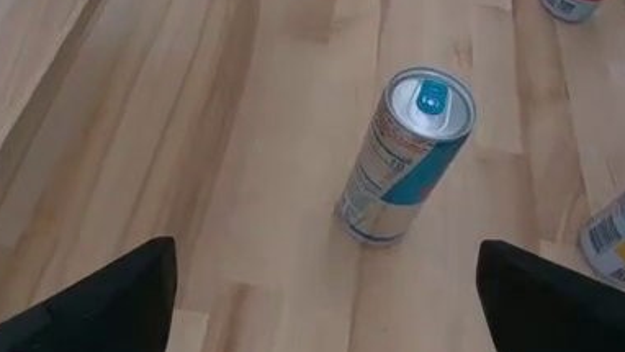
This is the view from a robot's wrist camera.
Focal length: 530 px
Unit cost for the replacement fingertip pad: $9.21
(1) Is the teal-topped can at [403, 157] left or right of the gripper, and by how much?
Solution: Right: 0.050 m
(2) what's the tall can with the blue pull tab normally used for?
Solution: holding a drink
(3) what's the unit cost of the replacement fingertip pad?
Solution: The replacement fingertip pad costs $9.21 per unit.
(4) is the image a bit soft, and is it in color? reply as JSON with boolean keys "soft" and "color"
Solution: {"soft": true, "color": true}
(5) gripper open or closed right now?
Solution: The gripper is open, with its two black fingers apart.
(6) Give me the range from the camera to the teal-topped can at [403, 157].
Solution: 0.294 m
